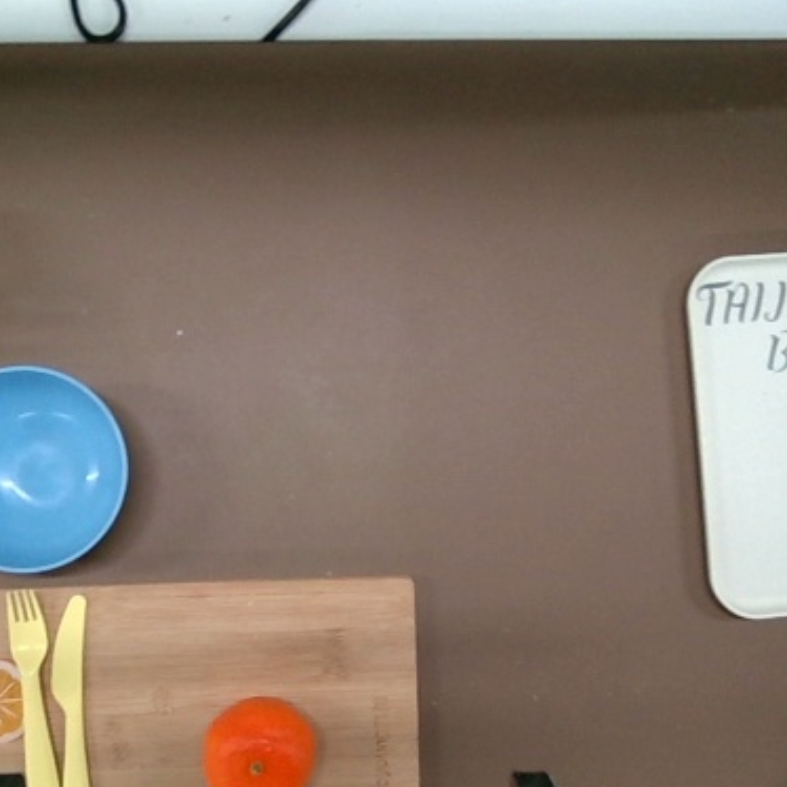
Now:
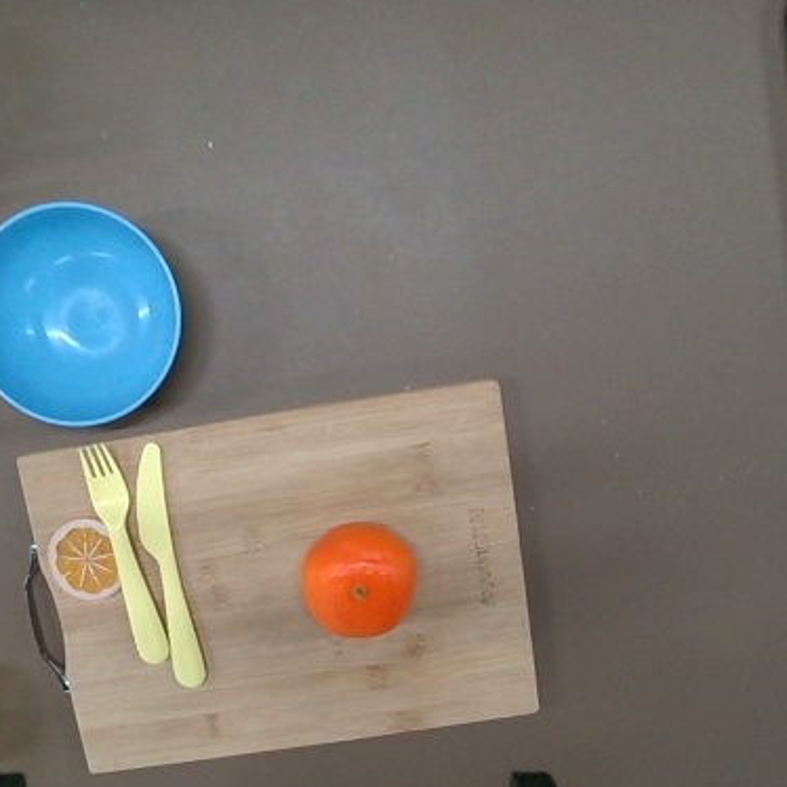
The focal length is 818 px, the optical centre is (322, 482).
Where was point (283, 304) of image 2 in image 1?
[223, 481]
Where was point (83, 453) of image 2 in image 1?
[10, 596]
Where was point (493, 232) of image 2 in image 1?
[422, 444]
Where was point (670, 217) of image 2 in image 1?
[578, 453]
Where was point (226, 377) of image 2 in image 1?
[160, 542]
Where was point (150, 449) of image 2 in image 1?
[76, 600]
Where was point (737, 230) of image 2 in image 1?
[636, 471]
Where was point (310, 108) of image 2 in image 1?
[272, 315]
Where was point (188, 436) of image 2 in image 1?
[115, 593]
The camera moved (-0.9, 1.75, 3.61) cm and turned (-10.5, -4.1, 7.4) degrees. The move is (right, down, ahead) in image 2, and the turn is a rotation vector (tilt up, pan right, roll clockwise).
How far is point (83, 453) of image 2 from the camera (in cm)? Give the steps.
In image 1: (10, 596)
Lens distortion: small
With the camera's turn undone = (10, 596) rotated by (10.5, 4.1, -7.4) degrees = (86, 479)
Shift in y = 479 − 453 = 26 px
Pixels from centre = 479 − 482 = -3 px
Depth = (focal length × move down − pixels from centre × move ahead) ÷ shift = (818 × 1.75 − (-3) × 3.61) ÷ 26 = (1431.5 − (-10.83)) ÷ 26 = 1442.33 ÷ 26 = 55.5 cm
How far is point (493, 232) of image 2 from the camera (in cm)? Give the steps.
In image 1: (422, 444)
Lens distortion: small
With the camera's turn undone = (422, 444) rotated by (10.5, 4.1, -7.4) degrees = (470, 273)
Shift in y = 273 − 232 = 41 px
Pixels from centre = 273 − 482 = -209 px
Depth = (focal length × move down − pixels from centre × move ahead) ÷ shift = (818 × 1.75 − (-209) × 3.61) ÷ 41 = (1431.5 − (-754.49)) ÷ 41 = 2185.99 ÷ 41 = 53.3 cm
